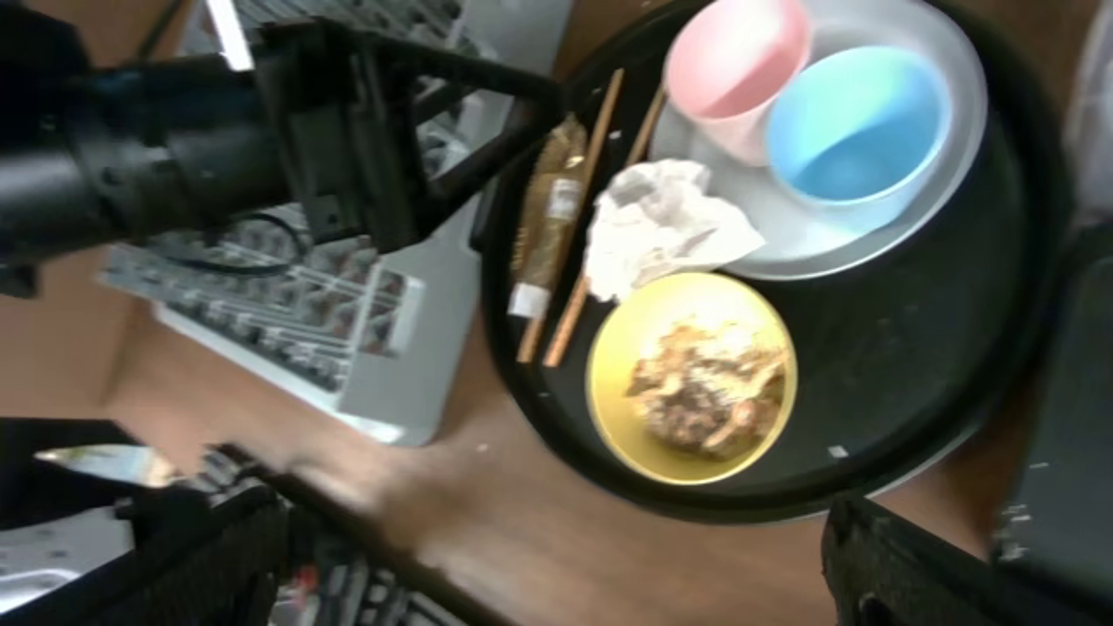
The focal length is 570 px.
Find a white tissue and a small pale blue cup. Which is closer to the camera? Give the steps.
White tissue: pixel (666, 232), depth ≈ 33.8 cm
Small pale blue cup: pixel (859, 115), depth ≈ 28.9 cm
Comparison: 28.9 < 33.8
Answer: small pale blue cup
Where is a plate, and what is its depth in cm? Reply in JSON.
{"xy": [813, 246], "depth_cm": 34.0}
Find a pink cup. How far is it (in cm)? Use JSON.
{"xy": [739, 51], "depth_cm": 30.9}
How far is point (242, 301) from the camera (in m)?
0.634
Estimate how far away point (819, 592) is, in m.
0.309
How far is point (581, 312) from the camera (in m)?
0.420
